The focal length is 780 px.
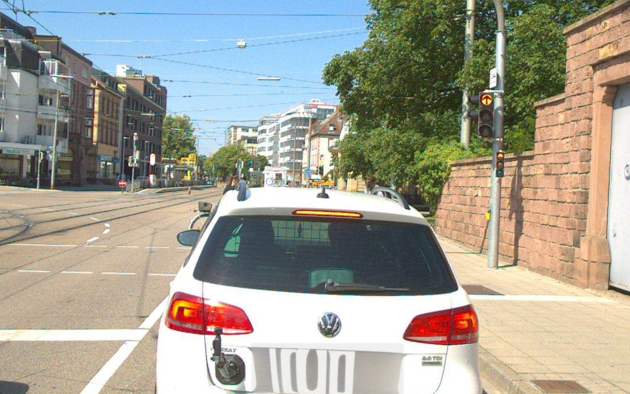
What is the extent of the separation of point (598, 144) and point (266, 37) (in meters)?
31.5

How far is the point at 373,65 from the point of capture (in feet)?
83.1

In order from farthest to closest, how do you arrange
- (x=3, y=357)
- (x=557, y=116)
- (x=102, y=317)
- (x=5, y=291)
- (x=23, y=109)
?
1. (x=23, y=109)
2. (x=557, y=116)
3. (x=5, y=291)
4. (x=102, y=317)
5. (x=3, y=357)

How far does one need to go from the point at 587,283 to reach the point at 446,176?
1009cm

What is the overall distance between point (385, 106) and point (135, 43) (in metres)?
17.8

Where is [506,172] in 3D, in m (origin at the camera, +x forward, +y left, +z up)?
(14.46, -3.54, 0.42)

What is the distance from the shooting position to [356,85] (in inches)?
1117

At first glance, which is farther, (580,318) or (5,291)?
(5,291)

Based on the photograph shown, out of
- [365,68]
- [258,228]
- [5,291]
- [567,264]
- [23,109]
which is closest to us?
[258,228]

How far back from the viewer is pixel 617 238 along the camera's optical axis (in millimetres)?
11518

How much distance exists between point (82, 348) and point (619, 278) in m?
7.91

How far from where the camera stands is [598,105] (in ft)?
38.6

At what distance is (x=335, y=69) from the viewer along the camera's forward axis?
27.9 meters

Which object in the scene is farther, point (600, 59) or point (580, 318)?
point (600, 59)

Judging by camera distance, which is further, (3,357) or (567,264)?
(567,264)

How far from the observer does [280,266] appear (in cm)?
359

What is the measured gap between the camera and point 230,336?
358 cm

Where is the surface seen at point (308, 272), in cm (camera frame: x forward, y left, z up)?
(378, 3, -35)

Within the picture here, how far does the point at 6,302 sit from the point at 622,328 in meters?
6.86

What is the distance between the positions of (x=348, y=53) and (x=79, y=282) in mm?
16437

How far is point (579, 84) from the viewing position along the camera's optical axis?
40.5 feet

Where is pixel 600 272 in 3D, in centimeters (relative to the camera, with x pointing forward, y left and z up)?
(1160, -420, -106)

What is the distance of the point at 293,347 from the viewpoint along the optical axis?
346cm
